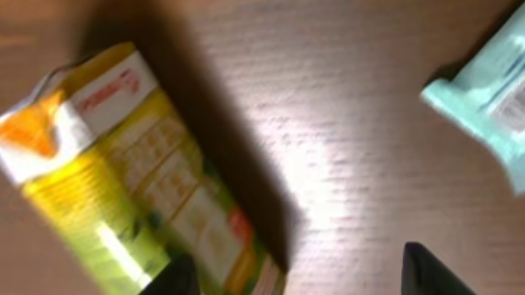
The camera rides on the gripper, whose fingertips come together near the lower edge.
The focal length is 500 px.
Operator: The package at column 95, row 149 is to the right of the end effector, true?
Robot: No
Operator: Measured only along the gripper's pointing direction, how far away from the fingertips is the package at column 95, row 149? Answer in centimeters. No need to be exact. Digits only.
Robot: 8
